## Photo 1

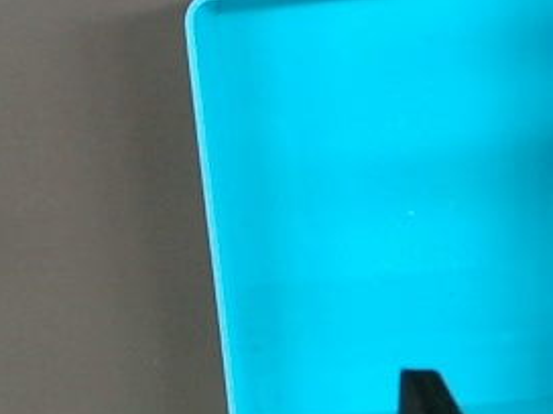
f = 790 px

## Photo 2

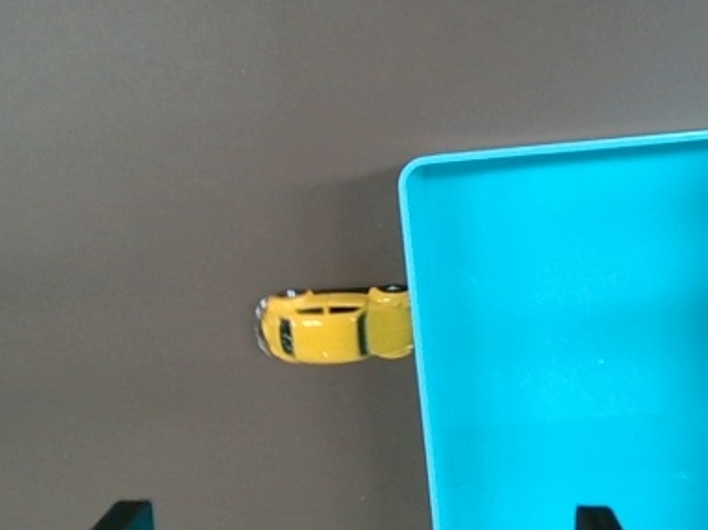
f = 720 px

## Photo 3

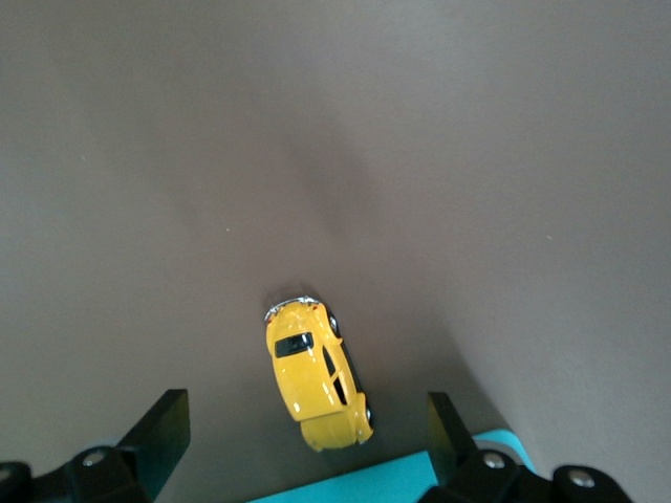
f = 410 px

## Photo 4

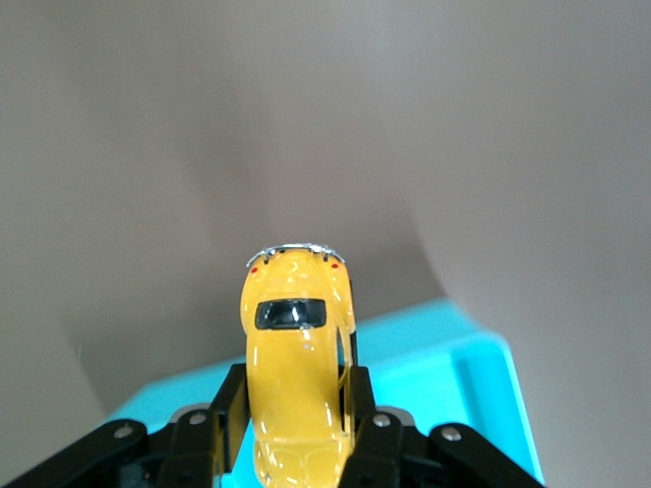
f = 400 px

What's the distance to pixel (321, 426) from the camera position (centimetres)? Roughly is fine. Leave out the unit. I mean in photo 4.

14

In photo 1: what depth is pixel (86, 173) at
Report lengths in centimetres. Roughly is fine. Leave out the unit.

50

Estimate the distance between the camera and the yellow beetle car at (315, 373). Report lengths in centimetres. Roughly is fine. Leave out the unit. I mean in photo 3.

25

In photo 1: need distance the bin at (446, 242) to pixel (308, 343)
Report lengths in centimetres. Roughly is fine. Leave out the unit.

11

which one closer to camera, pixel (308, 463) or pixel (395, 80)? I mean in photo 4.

pixel (308, 463)

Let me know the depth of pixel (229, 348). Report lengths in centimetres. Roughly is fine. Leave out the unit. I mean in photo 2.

52

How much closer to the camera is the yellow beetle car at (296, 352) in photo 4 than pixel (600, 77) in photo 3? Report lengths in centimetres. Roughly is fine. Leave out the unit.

8

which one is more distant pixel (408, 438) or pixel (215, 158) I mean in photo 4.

pixel (215, 158)

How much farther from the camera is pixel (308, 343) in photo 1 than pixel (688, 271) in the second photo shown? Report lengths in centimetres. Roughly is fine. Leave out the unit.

8

